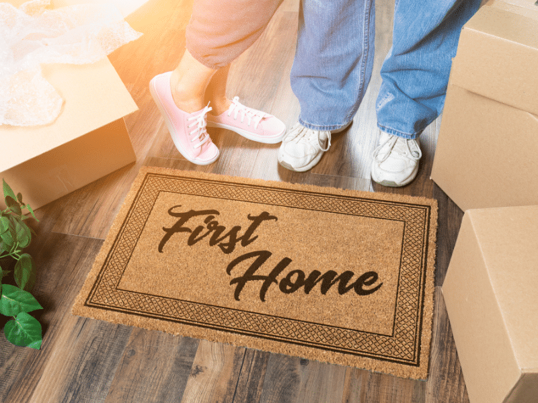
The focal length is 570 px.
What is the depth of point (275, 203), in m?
1.359
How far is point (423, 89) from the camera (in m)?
1.276
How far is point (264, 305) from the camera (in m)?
1.206
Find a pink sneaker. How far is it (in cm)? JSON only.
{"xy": [183, 123], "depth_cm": 142.8}
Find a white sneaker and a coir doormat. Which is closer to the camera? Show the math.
White sneaker: at (304, 147), depth ≈ 140.5 cm
Coir doormat: at (272, 267), depth ≈ 125.4 cm
Comparison: 125.4 < 140.5
Closer: coir doormat
